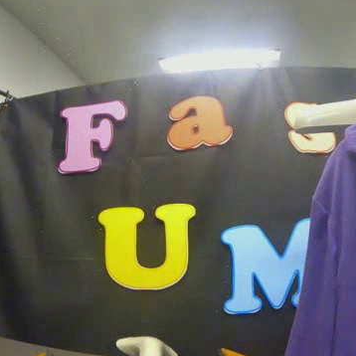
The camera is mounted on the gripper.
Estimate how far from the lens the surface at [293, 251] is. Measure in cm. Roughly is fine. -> Estimated at 93 centimeters.
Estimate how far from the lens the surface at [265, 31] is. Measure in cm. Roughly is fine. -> The camera is 278 centimeters from the surface at [265, 31].
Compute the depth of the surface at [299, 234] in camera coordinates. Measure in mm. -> I'd say 946 millimeters.
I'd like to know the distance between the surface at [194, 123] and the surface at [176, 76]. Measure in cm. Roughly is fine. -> My estimate is 27 centimeters.
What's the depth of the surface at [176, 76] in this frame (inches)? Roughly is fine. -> It's roughly 50 inches from the lens.
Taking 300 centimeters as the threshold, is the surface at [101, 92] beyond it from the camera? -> no
